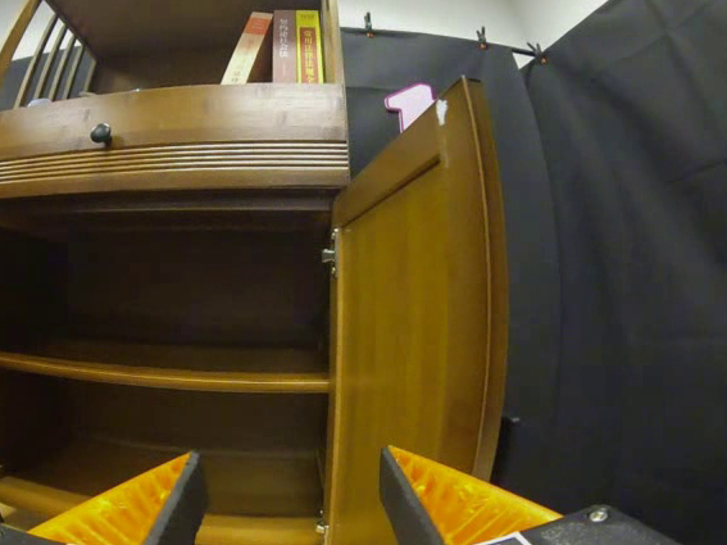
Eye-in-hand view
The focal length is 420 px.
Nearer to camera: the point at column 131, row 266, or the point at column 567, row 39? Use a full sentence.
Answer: Comparing the point at column 131, row 266 with the point at column 567, row 39, the nearer to the camera is the point at column 131, row 266.
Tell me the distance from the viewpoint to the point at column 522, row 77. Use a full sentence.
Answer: The point at column 522, row 77 sits 113.8 centimeters from the camera.
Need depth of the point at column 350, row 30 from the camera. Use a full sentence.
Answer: The camera's distance to the point at column 350, row 30 comes out to 109.6 centimeters.
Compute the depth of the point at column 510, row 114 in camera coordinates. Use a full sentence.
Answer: The point at column 510, row 114 is at a depth of 108.5 centimeters.
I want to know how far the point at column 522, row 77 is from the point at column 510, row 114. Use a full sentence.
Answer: Measured in 3D, the distance from the point at column 522, row 77 to the point at column 510, row 114 is 21.6 centimeters.
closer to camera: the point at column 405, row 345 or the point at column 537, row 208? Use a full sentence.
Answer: In the comparison between the point at column 405, row 345 and the point at column 537, row 208, the closer to the camera is the point at column 405, row 345.
